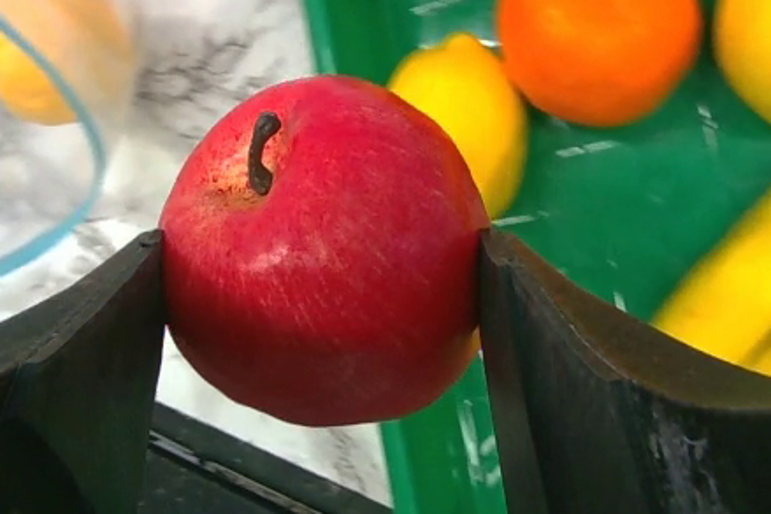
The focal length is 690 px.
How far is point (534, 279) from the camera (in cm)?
11.0
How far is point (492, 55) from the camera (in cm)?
28.6
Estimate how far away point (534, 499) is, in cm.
10.1
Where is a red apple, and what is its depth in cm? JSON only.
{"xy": [325, 216], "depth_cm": 12.3}
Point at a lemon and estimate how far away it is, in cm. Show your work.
Pixel: (453, 79)
Edges: (423, 48), (522, 173)
Apparent size = sqrt((522 - 423)^2 + (173 - 48)^2) = 159 px
Actual size ≈ 6.8 cm
Depth = focal length * actual size / apparent size = 690 * 6.8 / 159 = 29.5 cm
